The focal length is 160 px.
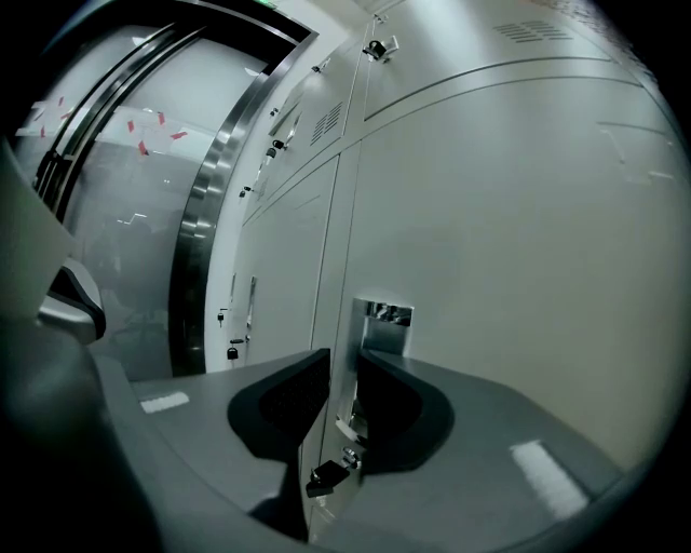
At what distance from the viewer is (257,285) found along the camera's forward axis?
0.293m

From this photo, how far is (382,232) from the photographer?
0.108 m

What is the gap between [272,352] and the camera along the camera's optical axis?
0.207m

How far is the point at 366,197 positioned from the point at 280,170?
1.028 ft

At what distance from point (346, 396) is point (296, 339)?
0.079m

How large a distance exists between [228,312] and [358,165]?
25.04 inches

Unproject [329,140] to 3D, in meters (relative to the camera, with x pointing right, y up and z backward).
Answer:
(-0.021, 0.178, -0.186)

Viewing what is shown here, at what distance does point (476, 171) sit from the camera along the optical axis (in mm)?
67

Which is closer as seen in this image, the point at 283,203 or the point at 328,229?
the point at 328,229

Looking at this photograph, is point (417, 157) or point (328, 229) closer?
point (417, 157)

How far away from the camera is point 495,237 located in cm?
6.0

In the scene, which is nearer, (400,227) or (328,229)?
(400,227)

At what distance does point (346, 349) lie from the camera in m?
0.115

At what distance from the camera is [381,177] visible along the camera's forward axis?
11.5 centimetres

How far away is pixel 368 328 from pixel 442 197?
0.326ft

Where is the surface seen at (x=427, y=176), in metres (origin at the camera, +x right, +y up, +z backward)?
(0.052, 0.060, -0.088)

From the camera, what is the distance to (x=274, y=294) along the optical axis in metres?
0.223
